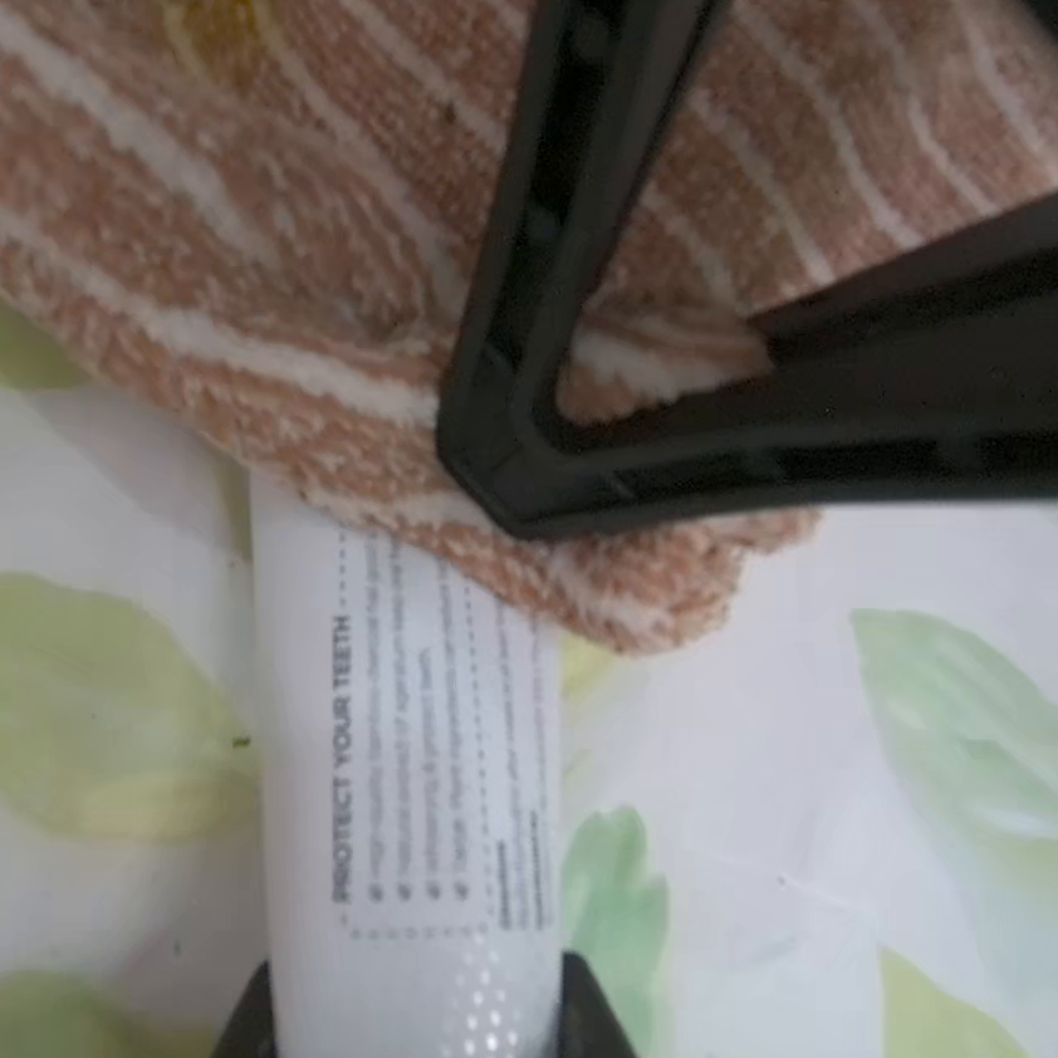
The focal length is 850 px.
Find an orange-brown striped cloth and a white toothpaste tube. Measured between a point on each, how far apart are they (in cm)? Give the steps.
Orange-brown striped cloth: at (156, 52), depth ≈ 9.6 cm
White toothpaste tube: at (407, 670), depth ≈ 9.0 cm
Offset in the image plane ≈ 7.1 cm
Depth offset = 9.6 - 9.0 = 0.6 cm
Distance = √(offset in the image plane² + depth offset²) = √(7.1² + 0.6²) = 7.1 cm
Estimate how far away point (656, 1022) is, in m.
0.10
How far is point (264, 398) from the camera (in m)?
0.09
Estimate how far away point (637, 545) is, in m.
0.09
